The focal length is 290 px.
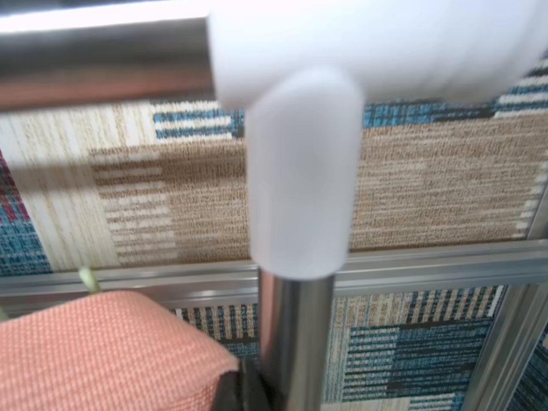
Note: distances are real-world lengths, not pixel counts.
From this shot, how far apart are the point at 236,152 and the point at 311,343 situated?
0.779 feet

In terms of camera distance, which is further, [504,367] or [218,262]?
[504,367]

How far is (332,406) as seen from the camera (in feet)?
1.530

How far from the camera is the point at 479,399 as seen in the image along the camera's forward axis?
0.471 metres

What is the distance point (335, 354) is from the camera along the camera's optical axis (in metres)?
0.428

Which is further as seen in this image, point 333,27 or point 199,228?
point 199,228

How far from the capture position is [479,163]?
34.1cm

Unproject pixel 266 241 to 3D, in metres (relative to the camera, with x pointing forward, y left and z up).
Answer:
(0.061, 0.002, -0.007)

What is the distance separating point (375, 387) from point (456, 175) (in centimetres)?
31.9

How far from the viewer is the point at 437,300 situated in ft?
1.354

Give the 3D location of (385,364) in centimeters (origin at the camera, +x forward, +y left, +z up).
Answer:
(44.7, -16.0, -21.9)

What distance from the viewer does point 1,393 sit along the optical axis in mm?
74

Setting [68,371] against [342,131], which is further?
[68,371]

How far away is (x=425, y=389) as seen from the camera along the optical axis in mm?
480

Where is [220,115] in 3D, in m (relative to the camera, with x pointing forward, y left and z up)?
(0.272, 0.052, 0.079)

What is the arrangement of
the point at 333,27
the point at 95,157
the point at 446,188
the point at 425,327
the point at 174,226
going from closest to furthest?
1. the point at 333,27
2. the point at 95,157
3. the point at 174,226
4. the point at 446,188
5. the point at 425,327

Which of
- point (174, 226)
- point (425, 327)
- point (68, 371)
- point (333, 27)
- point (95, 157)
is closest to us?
point (333, 27)

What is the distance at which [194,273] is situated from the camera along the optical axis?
0.949ft

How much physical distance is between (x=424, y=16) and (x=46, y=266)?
38.3cm

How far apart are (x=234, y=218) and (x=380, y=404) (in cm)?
38.8

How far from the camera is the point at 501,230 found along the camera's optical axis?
0.380 metres

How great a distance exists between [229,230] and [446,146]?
9.44 inches
